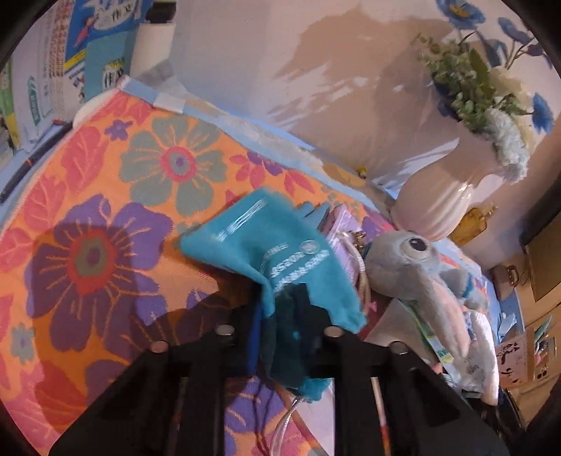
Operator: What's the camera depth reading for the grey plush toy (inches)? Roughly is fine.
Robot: 5 inches.
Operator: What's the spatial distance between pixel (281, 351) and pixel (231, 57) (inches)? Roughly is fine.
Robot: 12 inches.
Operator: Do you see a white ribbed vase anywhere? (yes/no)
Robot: Yes.
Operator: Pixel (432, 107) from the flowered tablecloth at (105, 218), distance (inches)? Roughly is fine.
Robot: 15 inches.
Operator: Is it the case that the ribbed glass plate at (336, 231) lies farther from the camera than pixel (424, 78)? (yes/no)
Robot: Not in this picture.
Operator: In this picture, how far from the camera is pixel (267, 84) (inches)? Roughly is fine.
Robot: 9 inches.
